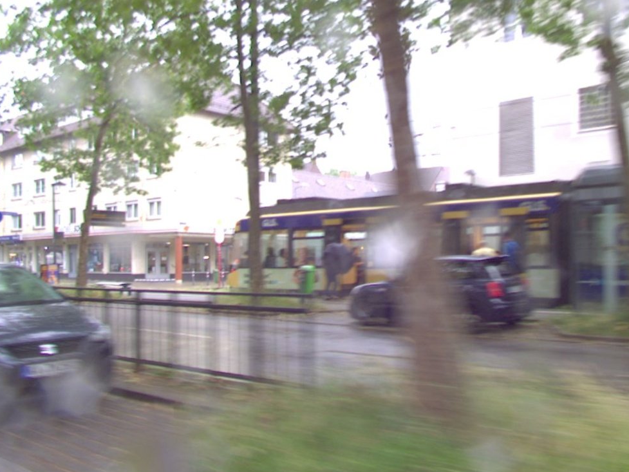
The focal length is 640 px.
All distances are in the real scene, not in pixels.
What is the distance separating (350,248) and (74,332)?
1247 cm

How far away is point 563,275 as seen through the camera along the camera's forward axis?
1455 cm

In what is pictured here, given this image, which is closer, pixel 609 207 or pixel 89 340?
pixel 89 340

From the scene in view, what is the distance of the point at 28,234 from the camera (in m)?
57.5

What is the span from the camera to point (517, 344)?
10.4m

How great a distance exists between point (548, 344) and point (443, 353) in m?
2.14

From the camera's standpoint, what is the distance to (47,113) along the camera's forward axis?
2559cm

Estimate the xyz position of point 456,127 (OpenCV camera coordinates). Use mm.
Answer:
(5667, -4220, 25498)

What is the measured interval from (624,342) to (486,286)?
98.0 inches

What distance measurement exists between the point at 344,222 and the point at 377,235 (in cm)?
133

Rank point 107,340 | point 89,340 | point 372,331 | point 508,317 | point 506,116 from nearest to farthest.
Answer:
1. point 89,340
2. point 107,340
3. point 508,317
4. point 372,331
5. point 506,116

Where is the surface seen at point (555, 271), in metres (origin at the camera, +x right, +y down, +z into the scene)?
(5.56, 0.79, 14.57)

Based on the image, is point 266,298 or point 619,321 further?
point 266,298

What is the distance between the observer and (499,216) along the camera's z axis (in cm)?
1601

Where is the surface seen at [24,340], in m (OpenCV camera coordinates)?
(-2.54, 0.89, 5.76)

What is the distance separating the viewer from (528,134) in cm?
2343

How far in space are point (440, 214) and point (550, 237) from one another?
10.1ft

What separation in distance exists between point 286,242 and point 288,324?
618cm

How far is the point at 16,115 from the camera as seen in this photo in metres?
21.9

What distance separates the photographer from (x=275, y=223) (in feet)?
69.1

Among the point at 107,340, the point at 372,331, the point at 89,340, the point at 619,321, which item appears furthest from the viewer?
the point at 372,331

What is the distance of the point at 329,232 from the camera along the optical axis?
1953cm

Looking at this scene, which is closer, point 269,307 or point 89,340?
point 89,340
